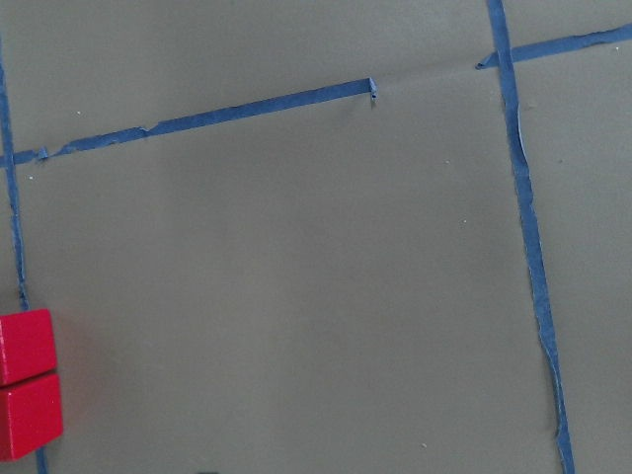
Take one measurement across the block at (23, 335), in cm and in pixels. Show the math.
Physical size ≈ 4.8 cm
Opposite edges: (20, 313), (29, 376)
Size in pixels = √((29 − 20)² + (376 − 313)²) = 64 px
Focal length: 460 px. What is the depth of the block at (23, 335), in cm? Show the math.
Depth = focal length × physical size ÷ size in pixels = 460 × 4.8 ÷ 64 = 34.5 cm
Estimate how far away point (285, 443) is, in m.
0.334
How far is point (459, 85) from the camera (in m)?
0.316
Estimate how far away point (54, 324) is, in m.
0.372
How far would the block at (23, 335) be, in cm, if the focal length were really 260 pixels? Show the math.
Depth = focal length × physical size ÷ size in pixels = 260 × 4.8 ÷ 64 = 19.5 cm
